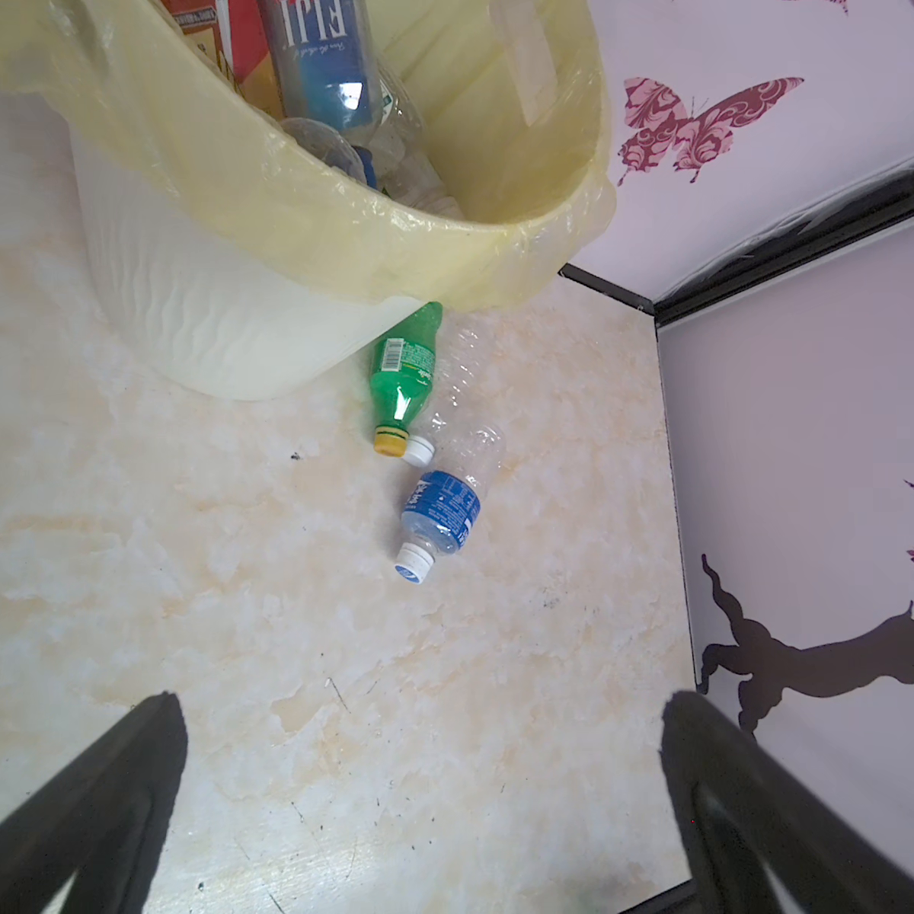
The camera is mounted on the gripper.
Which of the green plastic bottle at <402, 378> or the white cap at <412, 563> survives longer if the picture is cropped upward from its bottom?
the green plastic bottle
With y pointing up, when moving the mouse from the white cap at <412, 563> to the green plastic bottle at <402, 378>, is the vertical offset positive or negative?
positive
